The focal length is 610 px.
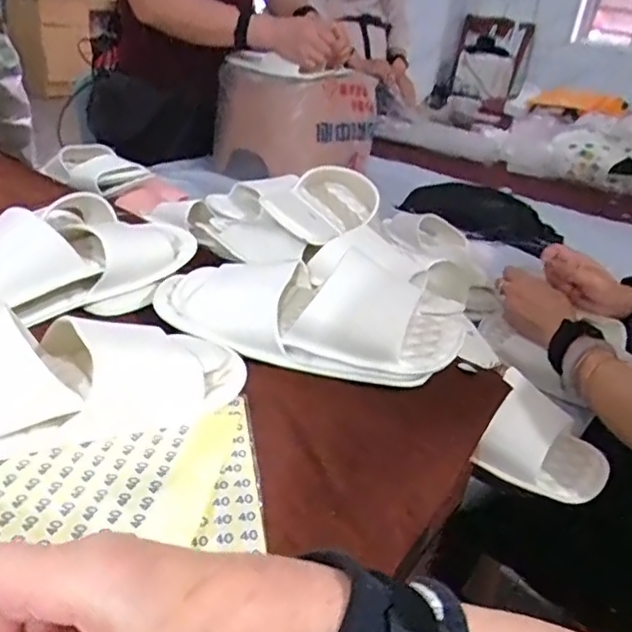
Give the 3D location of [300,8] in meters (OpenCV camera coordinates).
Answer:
(-0.037, -0.734, 1.464)

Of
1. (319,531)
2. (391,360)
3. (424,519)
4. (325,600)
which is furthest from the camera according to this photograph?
(391,360)

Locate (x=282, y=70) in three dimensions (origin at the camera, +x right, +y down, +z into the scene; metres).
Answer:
(-0.069, -0.508, 1.269)

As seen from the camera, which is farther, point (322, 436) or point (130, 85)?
point (130, 85)

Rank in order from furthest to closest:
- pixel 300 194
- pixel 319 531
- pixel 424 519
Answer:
pixel 300 194, pixel 424 519, pixel 319 531

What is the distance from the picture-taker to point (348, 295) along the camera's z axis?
515 mm

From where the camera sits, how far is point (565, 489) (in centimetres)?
57.8

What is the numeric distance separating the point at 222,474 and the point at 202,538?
0.053 metres

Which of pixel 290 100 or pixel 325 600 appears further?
pixel 290 100

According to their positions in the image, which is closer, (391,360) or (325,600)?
(325,600)

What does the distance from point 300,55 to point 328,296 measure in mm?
860

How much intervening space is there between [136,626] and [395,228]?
2.835 ft

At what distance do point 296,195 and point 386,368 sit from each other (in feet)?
0.877

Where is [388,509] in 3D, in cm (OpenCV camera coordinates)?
(4.8, 12.7, 40.4)

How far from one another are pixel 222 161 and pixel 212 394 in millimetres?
1095

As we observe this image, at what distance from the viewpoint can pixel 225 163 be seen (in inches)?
56.88

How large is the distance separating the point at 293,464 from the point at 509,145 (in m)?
1.850

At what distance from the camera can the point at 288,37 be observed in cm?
121.4

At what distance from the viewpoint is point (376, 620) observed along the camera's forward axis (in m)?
0.250

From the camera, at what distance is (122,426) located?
41.9 centimetres

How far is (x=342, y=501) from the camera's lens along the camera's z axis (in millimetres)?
389

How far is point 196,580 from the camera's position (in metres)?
0.220

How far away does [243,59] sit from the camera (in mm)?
1379
